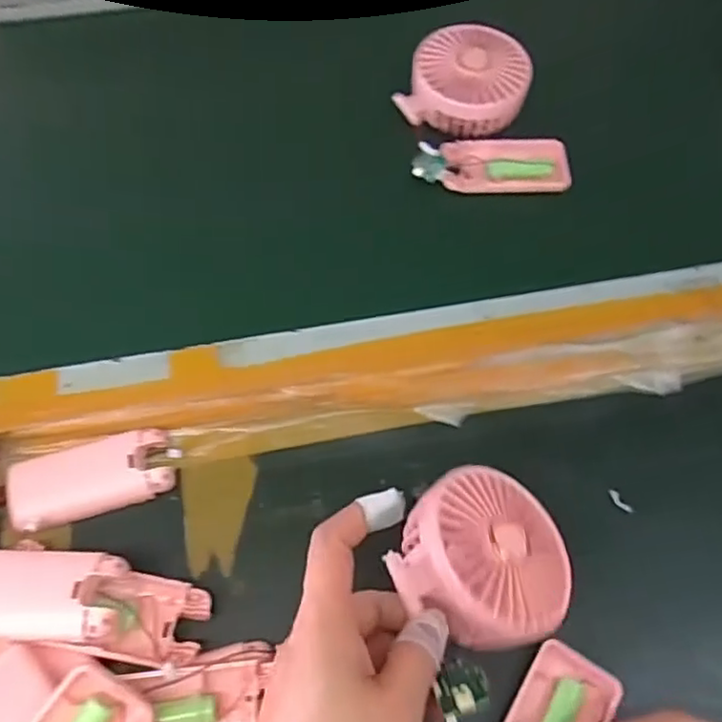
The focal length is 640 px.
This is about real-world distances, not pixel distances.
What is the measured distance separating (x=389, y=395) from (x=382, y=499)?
5.08 inches

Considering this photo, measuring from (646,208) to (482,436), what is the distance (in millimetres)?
399

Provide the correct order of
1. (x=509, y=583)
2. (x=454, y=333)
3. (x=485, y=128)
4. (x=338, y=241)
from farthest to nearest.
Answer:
(x=338, y=241) → (x=485, y=128) → (x=454, y=333) → (x=509, y=583)

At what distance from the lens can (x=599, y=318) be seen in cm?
44.1

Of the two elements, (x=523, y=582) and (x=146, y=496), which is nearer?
(x=523, y=582)

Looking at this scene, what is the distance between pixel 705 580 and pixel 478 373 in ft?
0.65

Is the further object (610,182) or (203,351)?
(610,182)

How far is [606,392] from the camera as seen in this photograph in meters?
0.43

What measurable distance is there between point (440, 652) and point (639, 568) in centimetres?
20.6

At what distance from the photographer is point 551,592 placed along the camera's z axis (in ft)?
1.08

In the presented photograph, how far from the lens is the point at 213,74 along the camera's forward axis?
2.112 ft

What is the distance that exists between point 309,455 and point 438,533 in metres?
0.12

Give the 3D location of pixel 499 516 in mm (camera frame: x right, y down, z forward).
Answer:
(73, 82, 338)

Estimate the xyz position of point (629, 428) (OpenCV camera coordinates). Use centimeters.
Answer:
(18.6, 4.7, 44.4)

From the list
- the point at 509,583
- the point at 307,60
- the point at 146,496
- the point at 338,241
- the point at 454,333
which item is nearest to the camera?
the point at 509,583

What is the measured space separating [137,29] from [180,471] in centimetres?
44.7

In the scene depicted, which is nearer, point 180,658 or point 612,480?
point 180,658

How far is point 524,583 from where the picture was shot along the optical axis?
1.056 feet

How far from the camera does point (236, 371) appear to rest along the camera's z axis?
412mm

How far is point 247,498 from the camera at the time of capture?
402 mm

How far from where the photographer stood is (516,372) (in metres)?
0.43

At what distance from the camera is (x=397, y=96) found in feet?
1.64

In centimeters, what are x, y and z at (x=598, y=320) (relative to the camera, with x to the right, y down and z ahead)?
(16.3, -2.8, 44.1)
